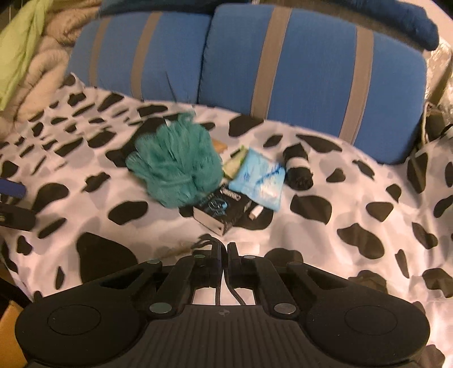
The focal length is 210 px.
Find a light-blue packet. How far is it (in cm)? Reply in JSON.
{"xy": [260, 178], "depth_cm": 32.2}
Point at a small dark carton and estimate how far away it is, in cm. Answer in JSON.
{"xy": [220, 210], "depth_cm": 27.2}
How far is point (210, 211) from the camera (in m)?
0.27
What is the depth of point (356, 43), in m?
0.31
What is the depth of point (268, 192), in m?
0.30
